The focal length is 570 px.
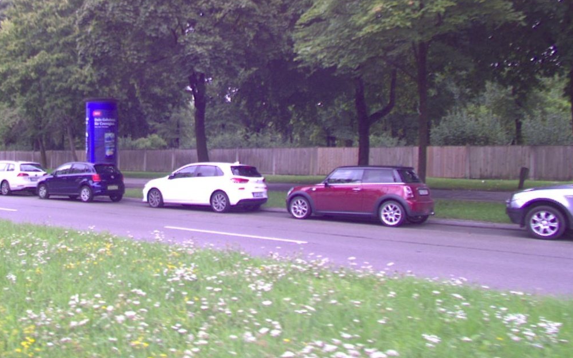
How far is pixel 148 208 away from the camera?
61.4 ft

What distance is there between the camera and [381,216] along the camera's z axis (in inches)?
563

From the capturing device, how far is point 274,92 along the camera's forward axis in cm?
2323

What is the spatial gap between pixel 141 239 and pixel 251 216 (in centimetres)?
671

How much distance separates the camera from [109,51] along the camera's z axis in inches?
708

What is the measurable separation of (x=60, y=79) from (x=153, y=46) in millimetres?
10026

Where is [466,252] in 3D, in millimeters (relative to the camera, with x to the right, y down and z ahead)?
(2839, 1140, 10077)

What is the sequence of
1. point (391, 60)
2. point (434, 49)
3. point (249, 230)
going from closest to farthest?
1. point (249, 230)
2. point (434, 49)
3. point (391, 60)

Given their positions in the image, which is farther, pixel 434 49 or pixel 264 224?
pixel 434 49

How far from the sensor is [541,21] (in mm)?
19380

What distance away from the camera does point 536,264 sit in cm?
907

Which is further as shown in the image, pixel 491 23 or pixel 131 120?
pixel 131 120

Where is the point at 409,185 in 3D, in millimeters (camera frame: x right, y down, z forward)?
(2771, 135, 14129)

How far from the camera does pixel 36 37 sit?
103 ft

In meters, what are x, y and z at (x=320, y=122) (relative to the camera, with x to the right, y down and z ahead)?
(1.65, -2.80, 29.93)

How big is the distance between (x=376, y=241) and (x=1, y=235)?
6666mm

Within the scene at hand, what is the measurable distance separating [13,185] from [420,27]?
16.4 metres

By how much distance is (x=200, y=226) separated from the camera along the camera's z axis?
13.1m

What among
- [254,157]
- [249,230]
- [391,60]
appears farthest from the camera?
[254,157]

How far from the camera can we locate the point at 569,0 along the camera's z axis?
1807 centimetres

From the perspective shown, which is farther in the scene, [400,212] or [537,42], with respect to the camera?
[537,42]

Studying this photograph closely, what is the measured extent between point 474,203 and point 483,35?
5.19 meters

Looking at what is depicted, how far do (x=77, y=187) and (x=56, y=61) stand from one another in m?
10.6
